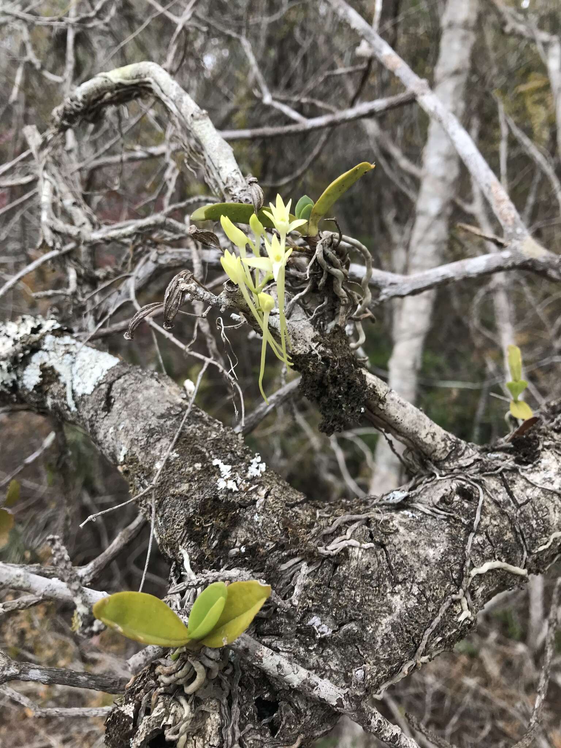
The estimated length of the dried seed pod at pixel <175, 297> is 0.027 metres.
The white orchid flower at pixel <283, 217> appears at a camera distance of 0.207 metres.
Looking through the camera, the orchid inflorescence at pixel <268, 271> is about 0.209 metres away.
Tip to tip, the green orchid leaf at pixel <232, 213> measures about 0.051 metres.
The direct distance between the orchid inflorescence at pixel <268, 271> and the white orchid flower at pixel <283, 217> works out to 0.021 metres.
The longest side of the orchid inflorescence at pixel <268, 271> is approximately 0.078 metres.
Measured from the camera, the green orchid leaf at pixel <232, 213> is 0.246 metres away.
